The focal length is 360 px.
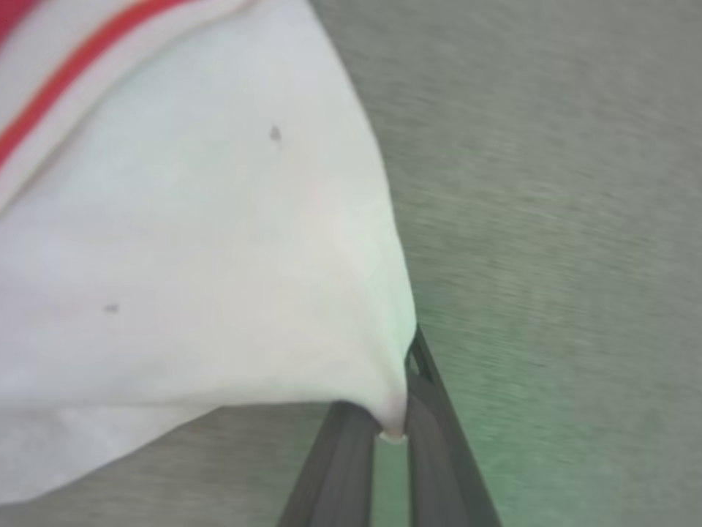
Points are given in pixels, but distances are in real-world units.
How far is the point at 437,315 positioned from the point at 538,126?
0.073 metres

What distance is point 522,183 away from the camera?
0.376ft

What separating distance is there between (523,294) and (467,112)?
2.44 inches

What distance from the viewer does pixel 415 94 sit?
11.1 cm

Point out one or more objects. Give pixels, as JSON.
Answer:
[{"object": "white sleeve", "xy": [175, 257]}]

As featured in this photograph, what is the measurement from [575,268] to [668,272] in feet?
0.141

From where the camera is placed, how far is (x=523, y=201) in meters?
0.114

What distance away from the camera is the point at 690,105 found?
0.419 feet

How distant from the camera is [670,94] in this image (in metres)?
0.126

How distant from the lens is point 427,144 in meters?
0.111

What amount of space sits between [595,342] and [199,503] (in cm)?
13.6

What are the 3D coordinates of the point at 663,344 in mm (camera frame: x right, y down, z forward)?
(117, 31, 123)

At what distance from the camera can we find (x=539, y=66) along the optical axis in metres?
0.117

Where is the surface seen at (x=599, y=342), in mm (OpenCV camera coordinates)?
(87, 28, 118)

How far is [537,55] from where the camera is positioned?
11.7cm
